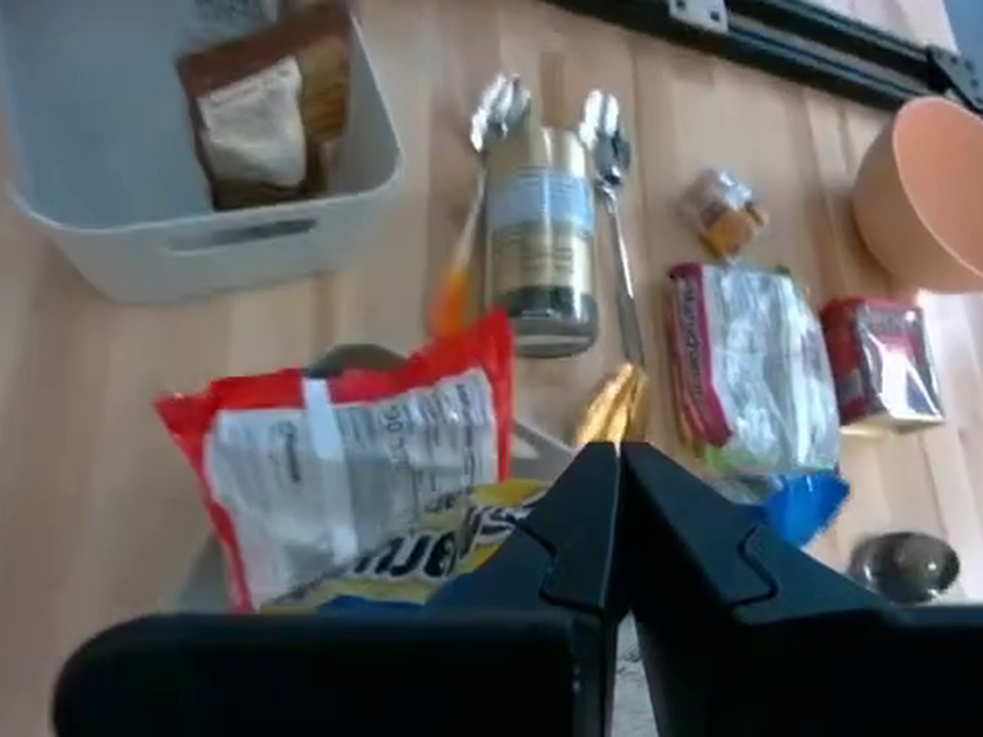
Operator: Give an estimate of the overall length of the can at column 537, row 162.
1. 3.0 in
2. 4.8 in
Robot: 2
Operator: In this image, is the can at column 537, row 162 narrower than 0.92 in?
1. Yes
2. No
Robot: 2
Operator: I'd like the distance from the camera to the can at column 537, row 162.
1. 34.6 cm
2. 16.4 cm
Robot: 1
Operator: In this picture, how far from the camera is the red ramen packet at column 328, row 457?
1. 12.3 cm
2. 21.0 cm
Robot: 2
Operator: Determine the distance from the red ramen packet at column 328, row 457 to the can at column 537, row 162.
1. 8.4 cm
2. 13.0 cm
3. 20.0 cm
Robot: 3
